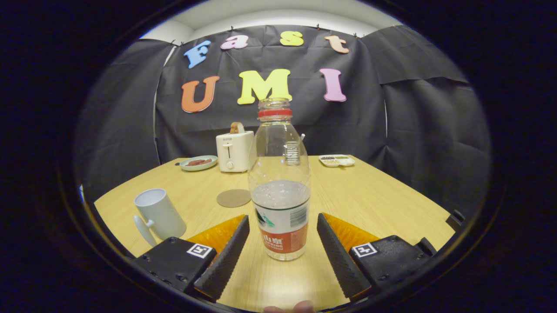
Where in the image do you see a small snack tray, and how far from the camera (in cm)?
(337, 160), 63.2 cm

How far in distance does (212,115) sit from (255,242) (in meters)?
0.883

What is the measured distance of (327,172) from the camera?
0.523m

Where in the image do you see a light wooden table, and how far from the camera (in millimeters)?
(369, 195), 338 millimeters

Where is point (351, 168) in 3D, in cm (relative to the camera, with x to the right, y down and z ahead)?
(28.4, 3.3, 54.3)

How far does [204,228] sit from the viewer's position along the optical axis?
23.0 centimetres

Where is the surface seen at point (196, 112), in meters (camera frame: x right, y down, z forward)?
(-0.592, -0.392, 0.800)

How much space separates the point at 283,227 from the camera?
13.9cm

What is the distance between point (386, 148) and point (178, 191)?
1208 millimetres

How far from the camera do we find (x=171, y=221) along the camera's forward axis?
0.180 m

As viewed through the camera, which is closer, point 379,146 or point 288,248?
point 288,248

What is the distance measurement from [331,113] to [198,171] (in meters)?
0.812

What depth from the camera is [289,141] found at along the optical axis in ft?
0.420

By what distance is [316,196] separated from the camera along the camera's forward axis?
36.9 cm

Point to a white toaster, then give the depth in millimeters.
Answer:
(234, 151), 501 millimeters

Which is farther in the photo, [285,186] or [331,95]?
[331,95]

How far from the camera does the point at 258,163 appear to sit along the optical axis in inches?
5.16

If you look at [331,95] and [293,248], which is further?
[331,95]

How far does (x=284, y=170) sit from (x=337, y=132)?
804 mm

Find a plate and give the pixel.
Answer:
[199, 162]

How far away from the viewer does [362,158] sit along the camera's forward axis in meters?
0.866
